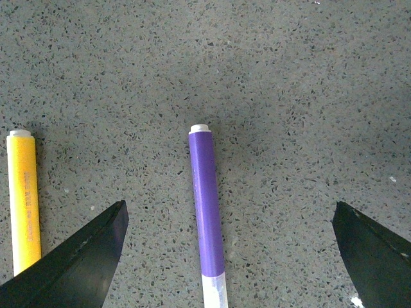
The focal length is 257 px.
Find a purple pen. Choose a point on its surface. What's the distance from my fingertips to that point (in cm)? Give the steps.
Where the fingertips would meet: at (227, 211), depth ≈ 10.2 cm
Purple pen: at (206, 208), depth ≈ 16.1 cm
Forward = object depth - fingertip depth = 16.1 - 10.2 = 5.9 cm
Right of the fingertips ≈ -0.8 cm
Down from the fingertips ≈ 1.0 cm
Distance = sqrt(forward^2 + right^2 + down^2) = sqrt(5.9^2 + (-0.8)^2 + 1.0^2) = 6.0 cm
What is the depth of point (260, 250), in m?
0.166
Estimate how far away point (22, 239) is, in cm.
16.1
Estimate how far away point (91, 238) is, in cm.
7.4
